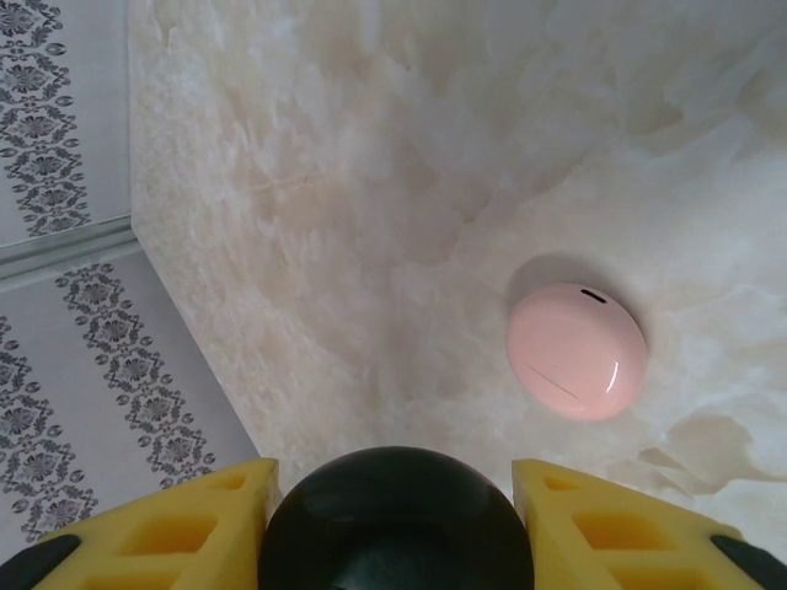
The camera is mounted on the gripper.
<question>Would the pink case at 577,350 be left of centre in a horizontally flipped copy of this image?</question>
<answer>yes</answer>
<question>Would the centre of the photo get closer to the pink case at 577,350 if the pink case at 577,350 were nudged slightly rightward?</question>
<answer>no</answer>
